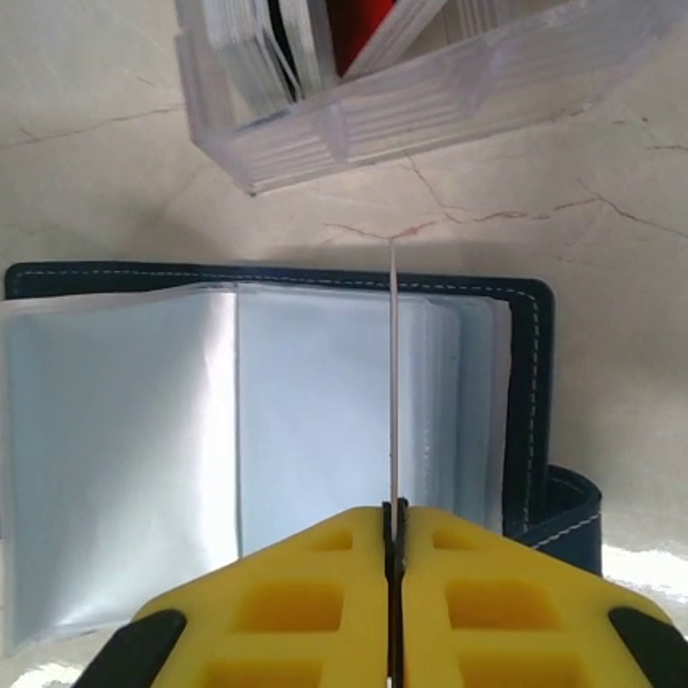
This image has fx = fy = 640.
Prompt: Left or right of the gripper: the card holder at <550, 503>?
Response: For the card holder at <550, 503>, it's right.

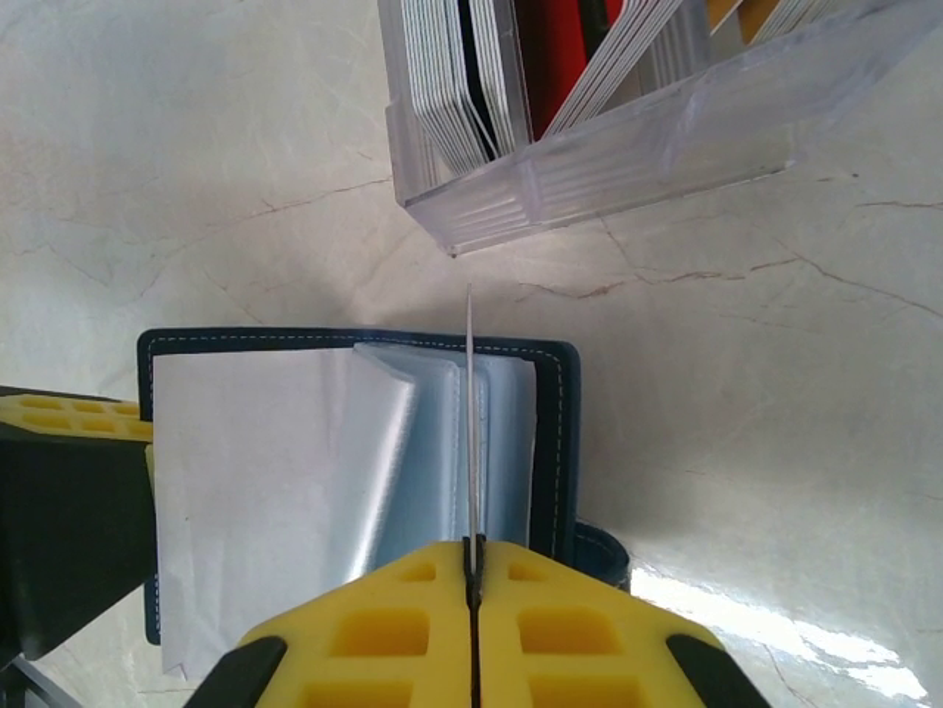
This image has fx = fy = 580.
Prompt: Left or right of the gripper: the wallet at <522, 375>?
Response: For the wallet at <522, 375>, it's right.

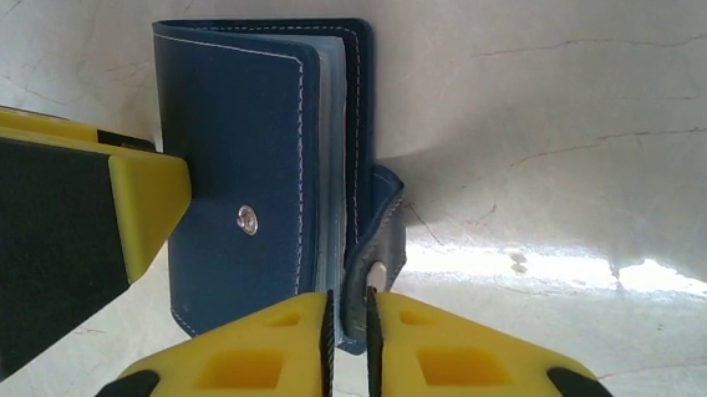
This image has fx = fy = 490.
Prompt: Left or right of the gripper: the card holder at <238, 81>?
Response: For the card holder at <238, 81>, it's left.

